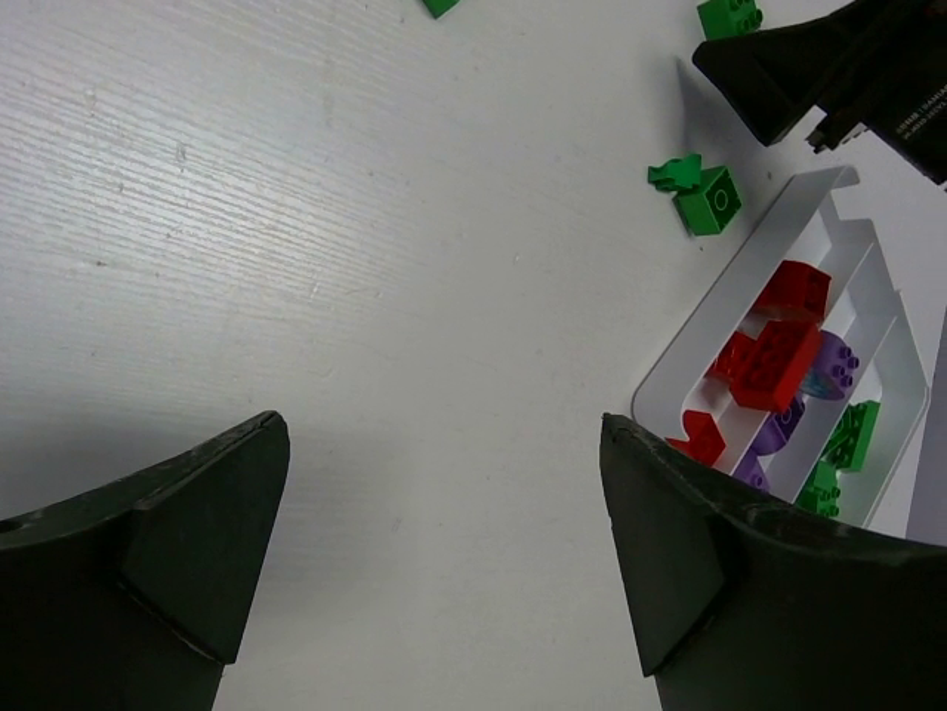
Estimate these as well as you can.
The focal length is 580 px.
Sweeping your eyes across from the right edge, would the green brick located at 708,206 be seen before or after the midpoint?
Answer:
before
In the camera image, with column numbers increasing leftward, does the green brick located at 708,206 have a smaller or larger column number than the gripper?
Answer:
smaller
